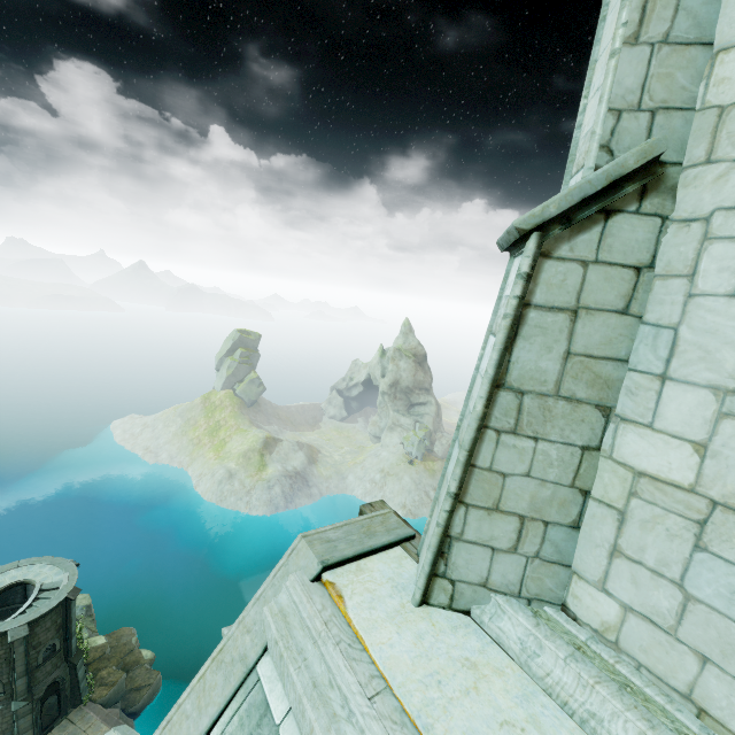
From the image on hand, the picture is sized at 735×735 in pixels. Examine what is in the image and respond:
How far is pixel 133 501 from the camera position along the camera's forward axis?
66.9m

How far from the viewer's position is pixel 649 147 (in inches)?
97.2

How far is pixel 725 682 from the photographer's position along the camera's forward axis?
2.36m

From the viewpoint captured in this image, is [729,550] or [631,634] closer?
[729,550]

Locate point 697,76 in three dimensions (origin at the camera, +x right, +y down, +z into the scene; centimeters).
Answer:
(220, -194, 245)

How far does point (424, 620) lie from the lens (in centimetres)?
331

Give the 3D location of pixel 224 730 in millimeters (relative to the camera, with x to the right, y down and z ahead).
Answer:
(-1293, 3288, 3324)

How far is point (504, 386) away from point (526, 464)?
696mm

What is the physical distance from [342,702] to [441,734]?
0.74m

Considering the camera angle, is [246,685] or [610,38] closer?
[610,38]

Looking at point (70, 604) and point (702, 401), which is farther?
point (70, 604)

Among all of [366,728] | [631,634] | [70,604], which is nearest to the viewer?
[366,728]

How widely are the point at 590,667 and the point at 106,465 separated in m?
90.2

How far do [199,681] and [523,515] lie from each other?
3.69 meters

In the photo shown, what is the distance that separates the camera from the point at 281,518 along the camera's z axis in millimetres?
62438

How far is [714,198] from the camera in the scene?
2.40 m

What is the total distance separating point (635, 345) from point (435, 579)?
2.63 metres

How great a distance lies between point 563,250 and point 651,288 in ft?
2.23

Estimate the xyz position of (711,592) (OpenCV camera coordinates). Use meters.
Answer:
(2.26, 1.48, 2.42)

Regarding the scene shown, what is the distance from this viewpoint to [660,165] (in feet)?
8.39

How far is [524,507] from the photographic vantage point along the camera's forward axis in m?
3.15

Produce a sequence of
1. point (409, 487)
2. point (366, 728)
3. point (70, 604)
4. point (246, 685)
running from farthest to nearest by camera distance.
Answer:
1. point (409, 487)
2. point (70, 604)
3. point (246, 685)
4. point (366, 728)

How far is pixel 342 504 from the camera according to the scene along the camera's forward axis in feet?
229
